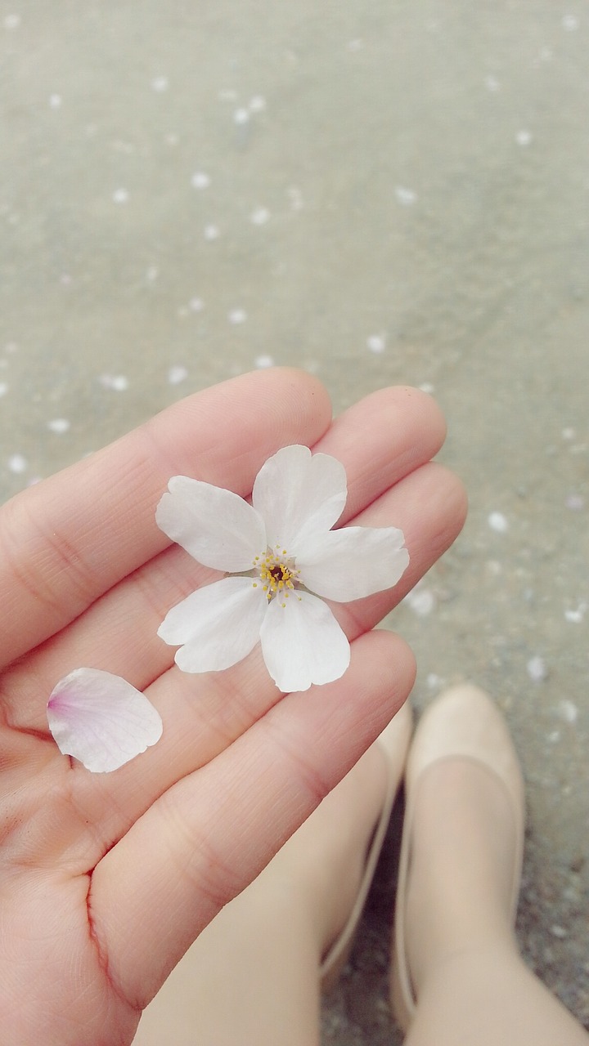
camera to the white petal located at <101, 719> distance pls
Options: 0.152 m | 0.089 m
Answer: 0.152 m
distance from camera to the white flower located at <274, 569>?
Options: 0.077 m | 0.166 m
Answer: 0.166 m
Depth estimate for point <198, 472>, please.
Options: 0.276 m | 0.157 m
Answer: 0.157 m
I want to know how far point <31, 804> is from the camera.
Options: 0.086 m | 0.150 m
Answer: 0.150 m
